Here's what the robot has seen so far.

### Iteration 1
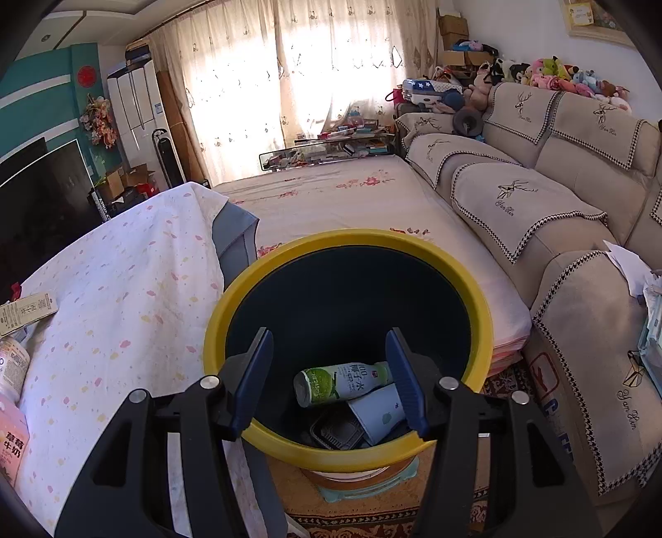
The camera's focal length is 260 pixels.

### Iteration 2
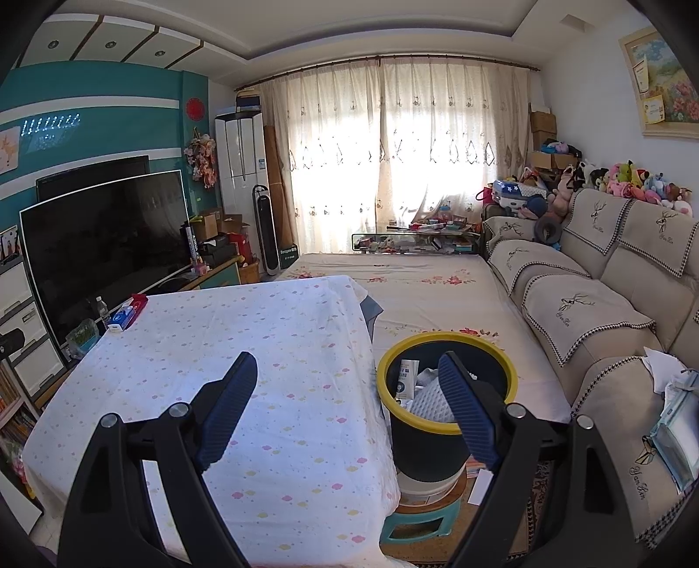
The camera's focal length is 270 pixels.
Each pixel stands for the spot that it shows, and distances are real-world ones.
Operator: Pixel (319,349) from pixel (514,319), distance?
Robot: 1344 mm
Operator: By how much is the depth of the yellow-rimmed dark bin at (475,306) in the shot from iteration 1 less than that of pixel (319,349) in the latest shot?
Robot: 232 mm
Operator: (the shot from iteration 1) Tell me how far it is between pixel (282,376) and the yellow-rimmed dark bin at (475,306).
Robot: 241 mm
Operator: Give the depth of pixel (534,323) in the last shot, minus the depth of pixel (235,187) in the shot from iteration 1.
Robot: -1076 mm
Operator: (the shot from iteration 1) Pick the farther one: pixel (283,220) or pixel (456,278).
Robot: pixel (283,220)
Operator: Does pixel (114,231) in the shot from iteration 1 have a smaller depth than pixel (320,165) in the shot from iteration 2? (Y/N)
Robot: Y
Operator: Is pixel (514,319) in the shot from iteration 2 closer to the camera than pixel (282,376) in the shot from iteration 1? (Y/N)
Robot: N
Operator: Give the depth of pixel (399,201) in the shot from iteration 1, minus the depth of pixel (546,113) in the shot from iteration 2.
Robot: -362 mm
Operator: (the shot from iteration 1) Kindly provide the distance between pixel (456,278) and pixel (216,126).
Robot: 2819 mm
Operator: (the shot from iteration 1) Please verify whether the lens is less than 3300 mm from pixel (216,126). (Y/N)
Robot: Y
